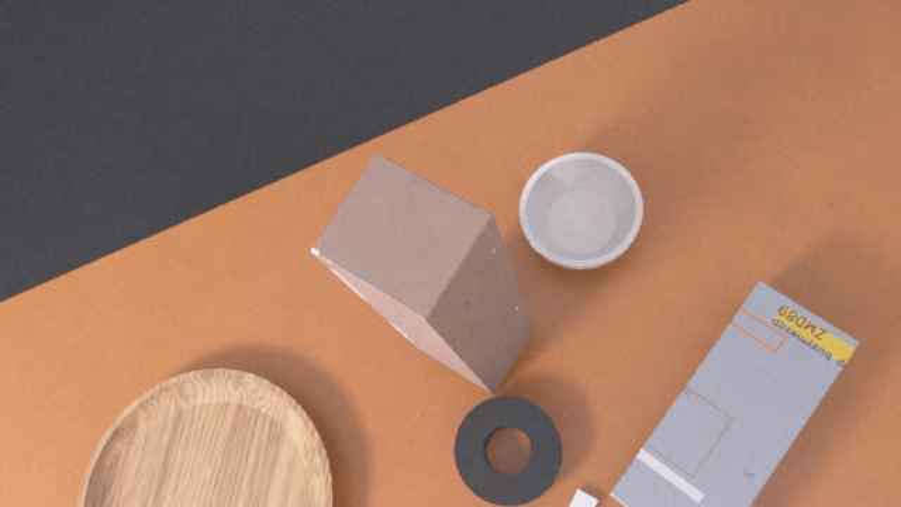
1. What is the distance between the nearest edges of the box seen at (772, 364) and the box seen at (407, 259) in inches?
4 inches
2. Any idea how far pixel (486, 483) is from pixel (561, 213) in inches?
8 inches
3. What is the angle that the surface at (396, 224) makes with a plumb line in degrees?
90°
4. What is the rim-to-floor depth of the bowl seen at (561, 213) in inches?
1 inch
